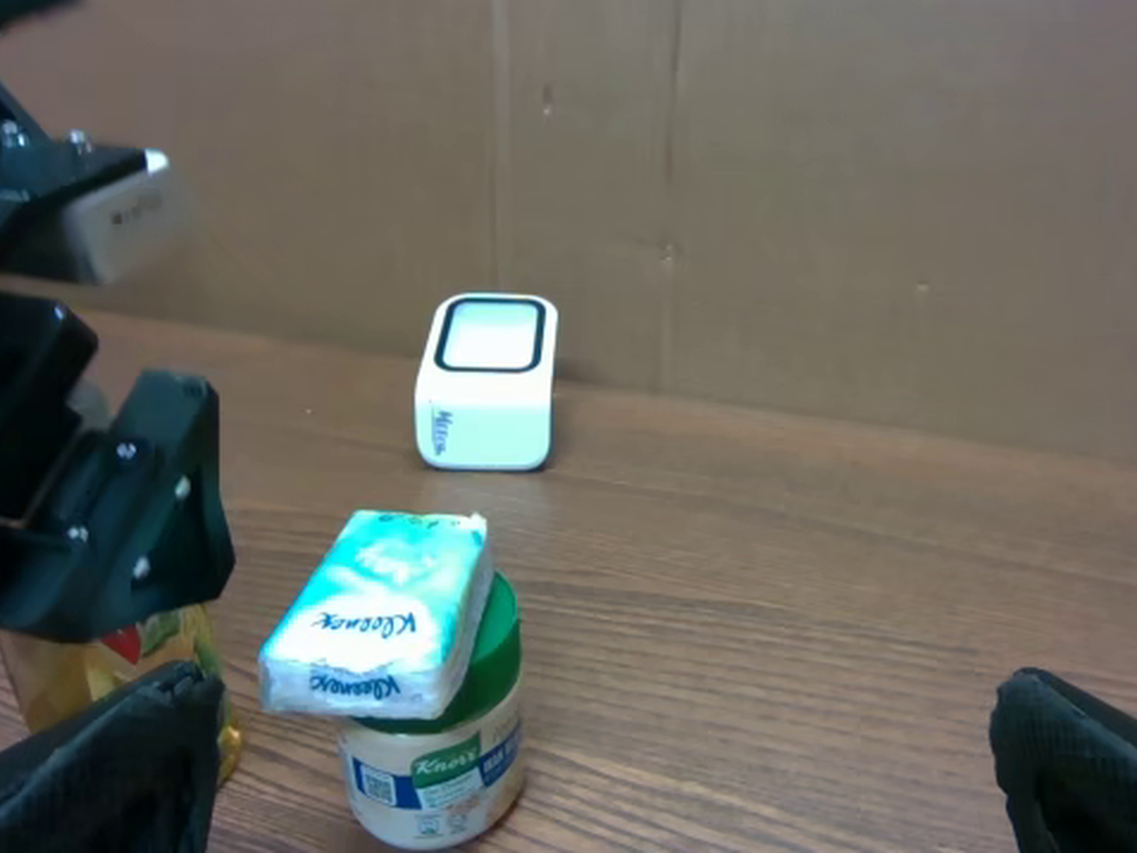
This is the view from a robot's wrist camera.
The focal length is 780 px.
the small jar at 432,768 depth estimate (metres): 0.25
the Kleenex pack at 370,646 - width (metres): 0.05
